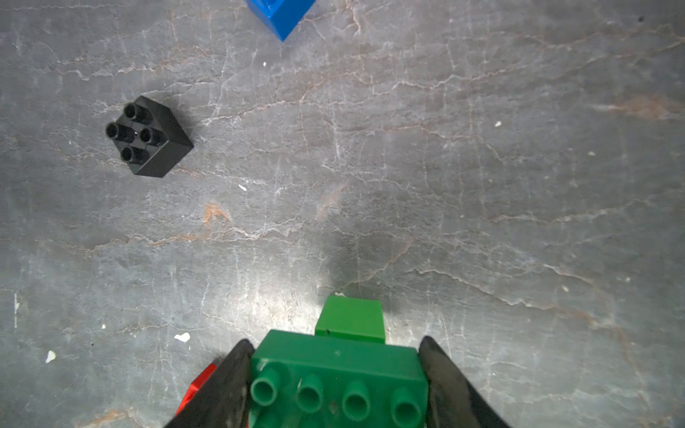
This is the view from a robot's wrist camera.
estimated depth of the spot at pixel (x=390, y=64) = 13.5 cm
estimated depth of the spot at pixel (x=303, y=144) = 14.5 cm
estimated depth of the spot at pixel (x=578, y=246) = 12.4 cm
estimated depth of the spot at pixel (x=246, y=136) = 15.1 cm
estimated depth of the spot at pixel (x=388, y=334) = 14.1 cm
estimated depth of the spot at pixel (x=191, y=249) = 16.0 cm
